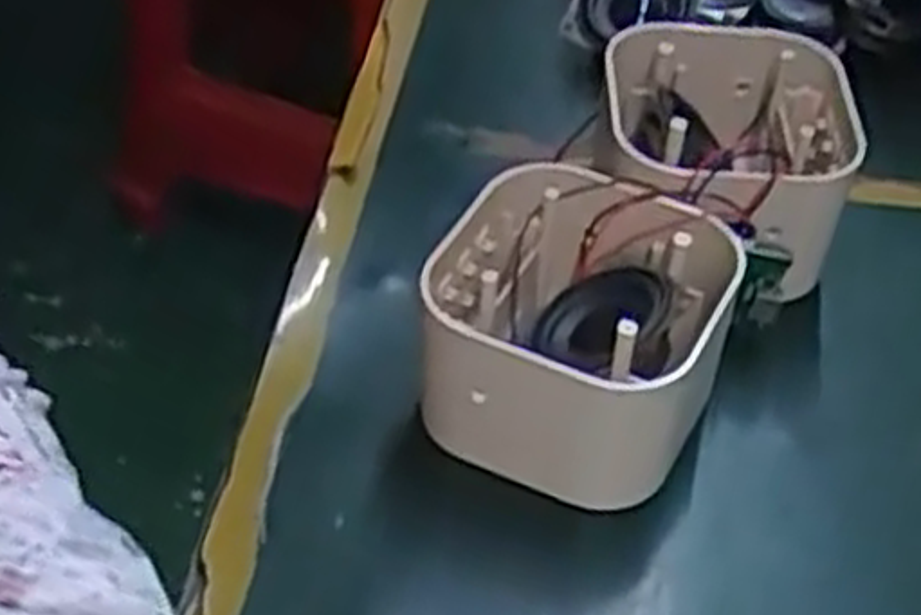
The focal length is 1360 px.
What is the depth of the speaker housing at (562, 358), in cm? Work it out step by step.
Opposite edges: (619, 179), (512, 483)
Physical size ≈ 10.5 cm
Size in pixels = sqrt((619 - 512)^2 + (483 - 179)^2) = 322 px
Distance from the camera = focal length * physical size / size in pixels = 1360 * 10.5 / 322 = 44.3 cm
